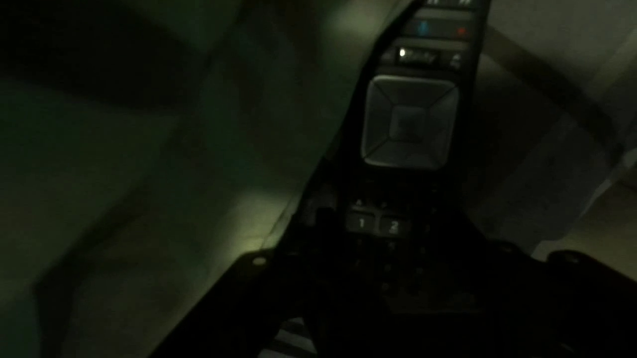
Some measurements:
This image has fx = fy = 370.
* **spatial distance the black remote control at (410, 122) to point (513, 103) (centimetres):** 4.3
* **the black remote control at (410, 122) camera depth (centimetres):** 13.0
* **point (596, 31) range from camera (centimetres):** 12.9
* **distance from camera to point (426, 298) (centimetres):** 14.8
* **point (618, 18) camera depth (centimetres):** 12.8
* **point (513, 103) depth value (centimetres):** 13.9
